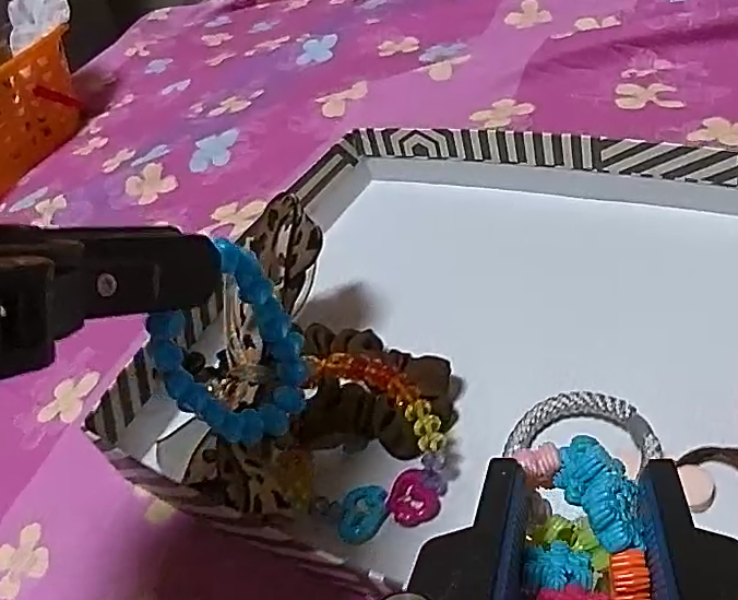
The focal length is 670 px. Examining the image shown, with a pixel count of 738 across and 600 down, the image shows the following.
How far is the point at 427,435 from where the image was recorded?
0.23 meters

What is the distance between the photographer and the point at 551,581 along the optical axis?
92 mm

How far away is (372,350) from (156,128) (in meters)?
0.45

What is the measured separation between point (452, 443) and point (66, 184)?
0.50m

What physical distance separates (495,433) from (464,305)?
7.2cm

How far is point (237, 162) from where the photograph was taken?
1.590ft

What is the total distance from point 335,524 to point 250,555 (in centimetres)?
3.6

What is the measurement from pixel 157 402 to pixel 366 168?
18.6cm

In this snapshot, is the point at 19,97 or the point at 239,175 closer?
the point at 239,175

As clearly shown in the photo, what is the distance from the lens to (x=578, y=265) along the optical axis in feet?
0.96

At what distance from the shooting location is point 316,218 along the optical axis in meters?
0.37

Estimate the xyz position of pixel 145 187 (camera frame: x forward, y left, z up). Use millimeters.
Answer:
(502, 178, 85)

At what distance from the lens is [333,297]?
32.9 cm

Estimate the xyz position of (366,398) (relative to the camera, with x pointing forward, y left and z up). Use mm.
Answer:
(248, 2, -36)

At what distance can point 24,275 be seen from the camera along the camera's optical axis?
106 millimetres

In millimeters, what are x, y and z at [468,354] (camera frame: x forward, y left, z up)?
(273, -41, -22)

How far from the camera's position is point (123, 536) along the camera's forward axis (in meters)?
0.26

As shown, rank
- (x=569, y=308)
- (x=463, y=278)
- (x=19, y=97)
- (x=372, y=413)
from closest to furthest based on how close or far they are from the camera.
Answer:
1. (x=372, y=413)
2. (x=569, y=308)
3. (x=463, y=278)
4. (x=19, y=97)

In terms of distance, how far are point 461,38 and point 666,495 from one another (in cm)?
53.9

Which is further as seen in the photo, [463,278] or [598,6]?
[598,6]

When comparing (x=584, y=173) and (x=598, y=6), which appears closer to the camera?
(x=584, y=173)

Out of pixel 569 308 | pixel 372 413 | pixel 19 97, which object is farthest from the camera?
pixel 19 97

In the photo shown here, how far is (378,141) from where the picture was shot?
0.38 meters
